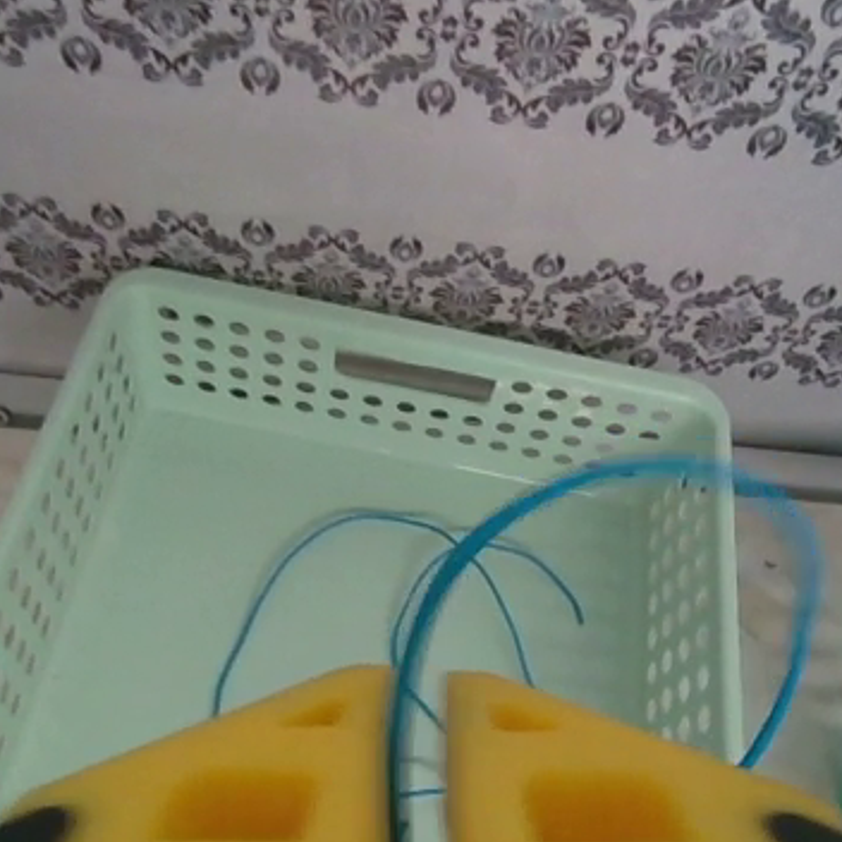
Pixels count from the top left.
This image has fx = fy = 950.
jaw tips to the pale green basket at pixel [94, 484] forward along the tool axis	10.0 inches
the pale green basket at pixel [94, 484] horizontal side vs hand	left
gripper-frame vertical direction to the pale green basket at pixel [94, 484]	down
